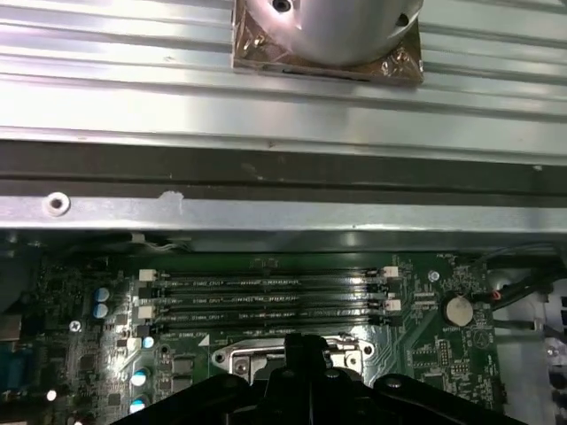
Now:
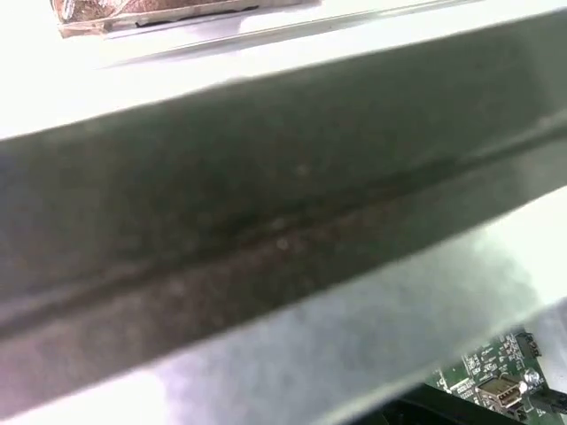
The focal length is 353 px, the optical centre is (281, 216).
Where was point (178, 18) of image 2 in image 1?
[312, 73]
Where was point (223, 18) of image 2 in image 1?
[343, 81]
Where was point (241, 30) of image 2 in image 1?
[354, 93]
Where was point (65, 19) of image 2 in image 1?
[241, 56]
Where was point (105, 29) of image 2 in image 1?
[262, 68]
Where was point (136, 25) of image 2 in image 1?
[283, 71]
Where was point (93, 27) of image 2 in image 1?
[255, 66]
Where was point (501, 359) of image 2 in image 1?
[474, 395]
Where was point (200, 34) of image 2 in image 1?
[323, 89]
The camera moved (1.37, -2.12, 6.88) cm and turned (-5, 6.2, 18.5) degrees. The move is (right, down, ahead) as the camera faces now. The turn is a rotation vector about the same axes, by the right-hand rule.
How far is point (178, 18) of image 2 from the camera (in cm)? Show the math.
Match in image 1: (312, 73)
Lens distortion: small
Without the rotation = (312, 73) rotated by (5, -6.2, -18.5) degrees = (221, 39)
Disparity in x = 221 - 178 = 43 px
Pixels from centre = 221 - 281 = -60 px
Depth = (focal length · move right - pixels from centre · move ahead) / disparity = (353 · 1.37 - (-60) · 6.88) / 43 = (483.61 - (-412.8)) / 43 = 896.41 / 43 = 20.8 cm
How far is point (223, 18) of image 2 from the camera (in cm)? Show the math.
Match in image 1: (343, 81)
Lens distortion: small
Without the rotation = (343, 81) rotated by (5, -6.2, -18.5) degrees = (254, 39)
Disparity in x = 254 - 223 = 31 px
Pixels from centre = 254 - 281 = -27 px
Depth = (focal length · move right - pixels from centre · move ahead) / disparity = (353 · 1.37 - (-27) · 6.88) / 31 = (483.61 - (-185.76)) / 31 = 669.37 / 31 = 21.6 cm
